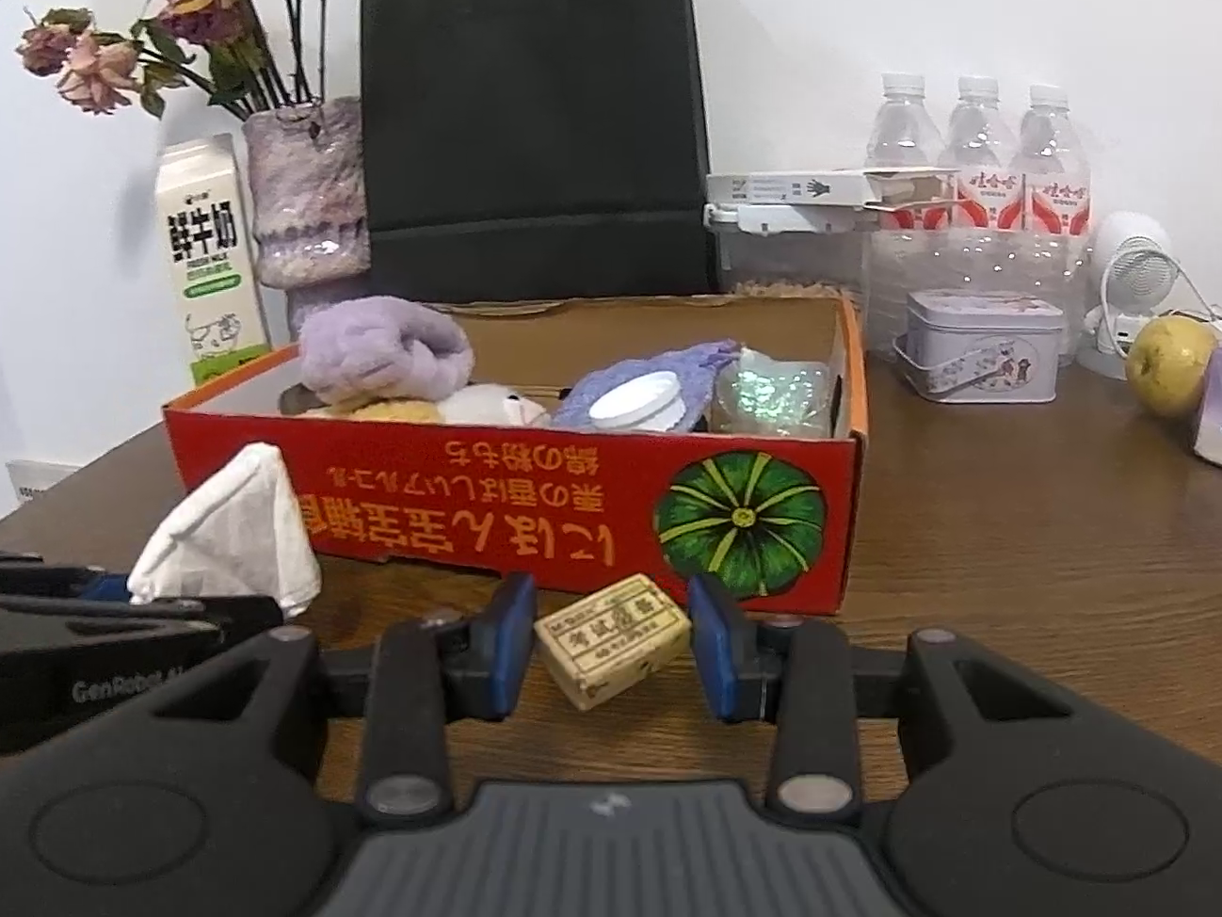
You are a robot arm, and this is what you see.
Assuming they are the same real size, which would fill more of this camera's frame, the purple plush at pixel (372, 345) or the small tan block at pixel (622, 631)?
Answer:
the small tan block
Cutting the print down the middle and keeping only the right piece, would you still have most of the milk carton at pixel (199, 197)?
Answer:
no
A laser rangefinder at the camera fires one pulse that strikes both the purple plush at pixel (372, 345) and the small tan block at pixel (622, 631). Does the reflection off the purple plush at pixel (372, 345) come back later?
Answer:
yes
